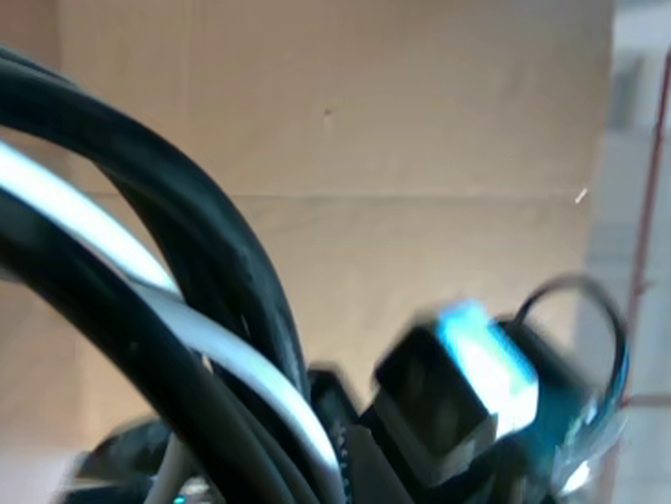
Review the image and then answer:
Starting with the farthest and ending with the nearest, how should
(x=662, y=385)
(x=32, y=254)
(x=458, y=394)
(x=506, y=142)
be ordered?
(x=662, y=385) > (x=506, y=142) > (x=458, y=394) > (x=32, y=254)

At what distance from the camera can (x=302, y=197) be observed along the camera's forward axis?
0.88 metres

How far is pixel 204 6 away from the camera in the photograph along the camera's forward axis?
79.8 cm

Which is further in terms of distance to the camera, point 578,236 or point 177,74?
point 578,236

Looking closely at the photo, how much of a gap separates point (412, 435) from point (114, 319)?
15.4 cm

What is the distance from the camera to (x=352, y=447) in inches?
3.29

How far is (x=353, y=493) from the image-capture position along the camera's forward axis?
7.3cm

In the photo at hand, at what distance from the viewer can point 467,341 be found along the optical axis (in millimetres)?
195

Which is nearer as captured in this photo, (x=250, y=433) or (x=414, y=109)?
(x=250, y=433)

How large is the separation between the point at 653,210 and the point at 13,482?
3.31 metres

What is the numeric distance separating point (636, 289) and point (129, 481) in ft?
11.60

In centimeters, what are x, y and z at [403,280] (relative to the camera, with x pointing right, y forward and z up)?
(10.4, 93.3, -4.4)

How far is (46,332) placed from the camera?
0.74 metres

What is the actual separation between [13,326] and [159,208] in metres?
0.66

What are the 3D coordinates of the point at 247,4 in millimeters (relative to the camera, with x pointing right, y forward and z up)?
(-120, 804, 336)

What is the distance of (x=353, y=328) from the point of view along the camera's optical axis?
0.94 m

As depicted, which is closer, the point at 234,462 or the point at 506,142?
the point at 234,462

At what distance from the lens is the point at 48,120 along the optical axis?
0.07 m

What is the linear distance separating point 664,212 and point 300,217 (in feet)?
9.70

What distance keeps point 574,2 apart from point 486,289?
1.431ft

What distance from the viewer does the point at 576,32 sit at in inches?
33.75

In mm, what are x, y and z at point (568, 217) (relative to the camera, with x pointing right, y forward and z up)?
(360, 935, 53)

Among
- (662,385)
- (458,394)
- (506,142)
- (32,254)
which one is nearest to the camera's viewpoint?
(32,254)
